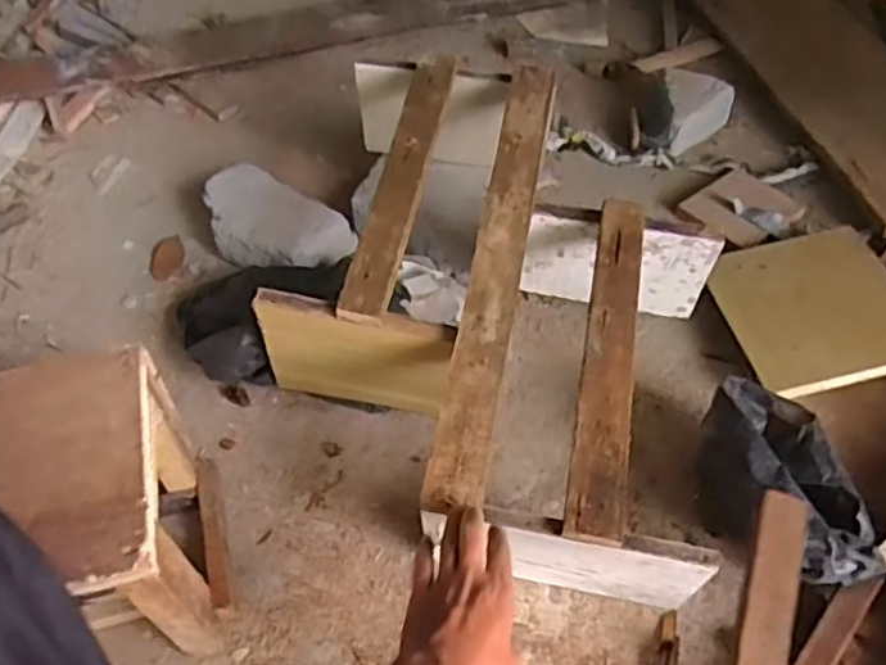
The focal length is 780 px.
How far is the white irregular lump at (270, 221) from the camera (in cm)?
105.4
